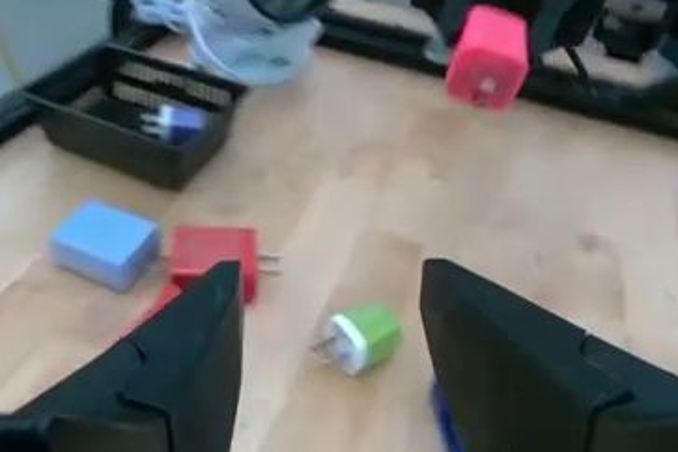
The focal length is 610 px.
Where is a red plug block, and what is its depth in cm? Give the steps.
Pixel: (490, 64)
Opposite edges: (475, 105), (506, 11)
Apparent size = sqrt((506 - 475)^2 + (105 - 11)^2) = 99 px
Actual size: about 4.9 cm
Depth = focal length * actual size / apparent size = 610 * 4.9 / 99 = 30.2 cm
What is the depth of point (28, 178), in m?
0.47
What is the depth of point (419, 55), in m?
0.68
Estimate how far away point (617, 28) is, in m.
0.35
